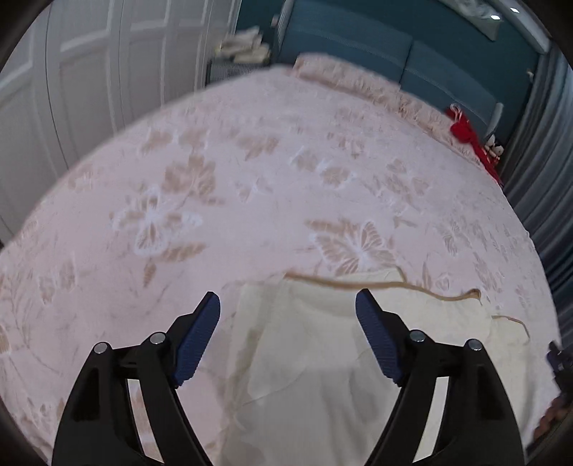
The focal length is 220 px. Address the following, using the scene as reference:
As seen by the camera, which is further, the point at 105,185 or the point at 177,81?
the point at 177,81

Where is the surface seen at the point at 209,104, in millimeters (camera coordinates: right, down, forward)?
(-209, -349, 504)

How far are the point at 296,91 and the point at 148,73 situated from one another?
848mm

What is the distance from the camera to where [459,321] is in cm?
22.5

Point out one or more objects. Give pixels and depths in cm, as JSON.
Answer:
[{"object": "cream quilted cover", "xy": [304, 358], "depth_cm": 18.3}, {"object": "bed", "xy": [250, 179], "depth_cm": 33.4}]

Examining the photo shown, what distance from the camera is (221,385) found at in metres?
0.152

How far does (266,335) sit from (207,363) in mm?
63

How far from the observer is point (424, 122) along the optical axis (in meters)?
1.026

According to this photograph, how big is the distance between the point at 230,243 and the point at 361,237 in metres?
0.185

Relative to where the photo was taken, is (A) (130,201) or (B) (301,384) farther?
(A) (130,201)

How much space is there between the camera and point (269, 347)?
0.186m

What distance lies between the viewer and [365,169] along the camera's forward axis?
0.453 metres

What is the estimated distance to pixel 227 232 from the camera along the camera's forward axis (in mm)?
260

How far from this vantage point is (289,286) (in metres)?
0.231

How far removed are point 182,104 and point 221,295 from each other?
53.7 centimetres

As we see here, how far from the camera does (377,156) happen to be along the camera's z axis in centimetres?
52.3

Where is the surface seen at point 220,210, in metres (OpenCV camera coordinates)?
(-0.087, -0.029, 0.279)
